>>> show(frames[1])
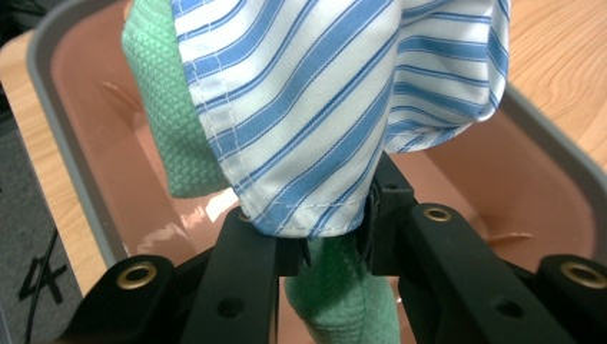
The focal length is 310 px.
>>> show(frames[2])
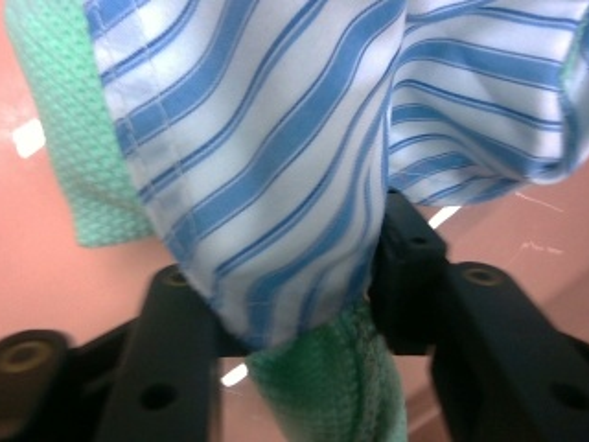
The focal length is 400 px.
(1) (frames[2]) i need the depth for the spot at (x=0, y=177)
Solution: Roughly 11.8cm.
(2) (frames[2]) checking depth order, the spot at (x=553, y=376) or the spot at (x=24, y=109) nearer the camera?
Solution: The closer one is the spot at (x=553, y=376).
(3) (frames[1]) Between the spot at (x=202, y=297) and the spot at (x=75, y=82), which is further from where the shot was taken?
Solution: The spot at (x=75, y=82) is more distant.
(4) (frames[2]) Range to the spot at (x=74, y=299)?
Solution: It's 12.8cm away.
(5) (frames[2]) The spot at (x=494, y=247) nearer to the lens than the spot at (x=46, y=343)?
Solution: No
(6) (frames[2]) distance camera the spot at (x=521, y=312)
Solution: Approximately 6.6cm.
